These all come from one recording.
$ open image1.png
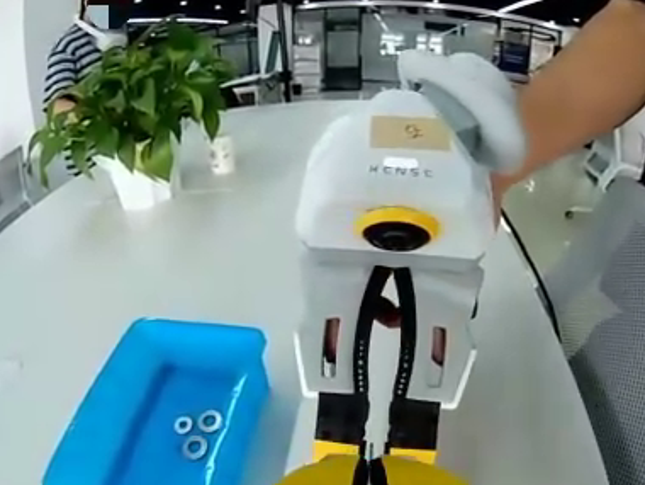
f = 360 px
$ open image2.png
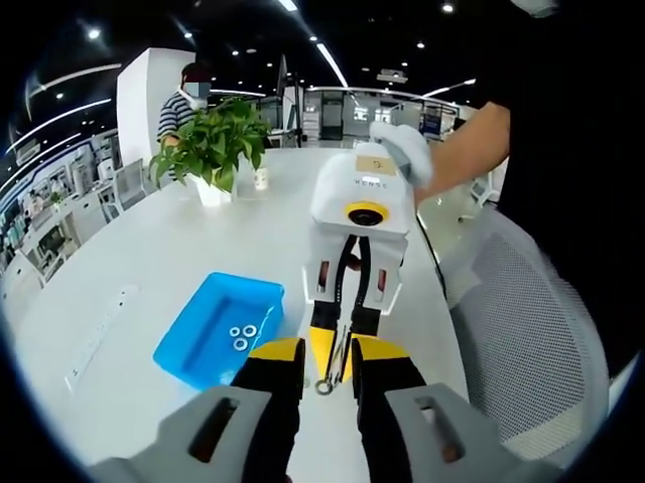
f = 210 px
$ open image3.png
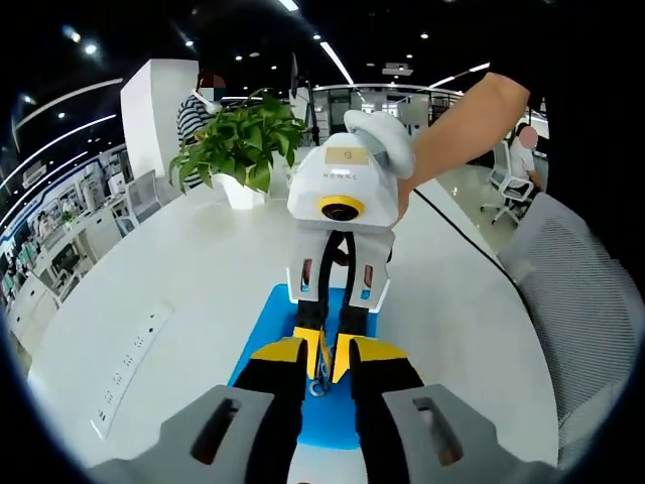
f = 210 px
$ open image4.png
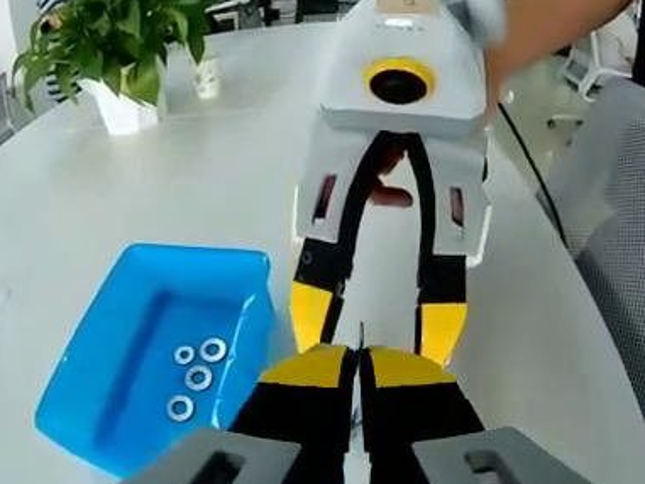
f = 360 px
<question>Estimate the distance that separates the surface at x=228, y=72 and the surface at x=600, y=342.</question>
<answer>Around 94.1 centimeters, point to point.</answer>
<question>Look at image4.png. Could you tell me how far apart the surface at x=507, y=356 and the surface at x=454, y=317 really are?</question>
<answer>Roughly 10.3 centimeters in a straight line.</answer>
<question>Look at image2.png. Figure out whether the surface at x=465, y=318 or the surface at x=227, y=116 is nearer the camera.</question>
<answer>The surface at x=465, y=318 is closer to the camera.</answer>
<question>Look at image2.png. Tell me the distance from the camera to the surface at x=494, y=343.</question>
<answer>19.8 centimeters, roughly.</answer>
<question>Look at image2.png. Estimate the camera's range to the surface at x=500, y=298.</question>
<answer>22.2 centimeters.</answer>
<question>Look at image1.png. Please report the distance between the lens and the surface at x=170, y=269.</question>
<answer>Somewhere near 43.1 centimeters.</answer>
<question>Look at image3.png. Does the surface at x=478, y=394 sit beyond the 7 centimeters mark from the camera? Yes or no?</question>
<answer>Yes</answer>
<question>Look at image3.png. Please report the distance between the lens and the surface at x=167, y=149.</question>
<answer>About 209.2 centimeters.</answer>
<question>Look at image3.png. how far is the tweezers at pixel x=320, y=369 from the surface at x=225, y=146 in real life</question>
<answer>I get 51.7 centimeters.</answer>
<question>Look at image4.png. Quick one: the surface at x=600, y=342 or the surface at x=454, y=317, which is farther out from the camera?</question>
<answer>My answer is the surface at x=600, y=342.</answer>
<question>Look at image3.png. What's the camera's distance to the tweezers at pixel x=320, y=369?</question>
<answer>The depth is 15.5 centimeters.</answer>
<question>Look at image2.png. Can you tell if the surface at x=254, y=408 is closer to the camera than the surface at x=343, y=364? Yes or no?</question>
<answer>Yes</answer>
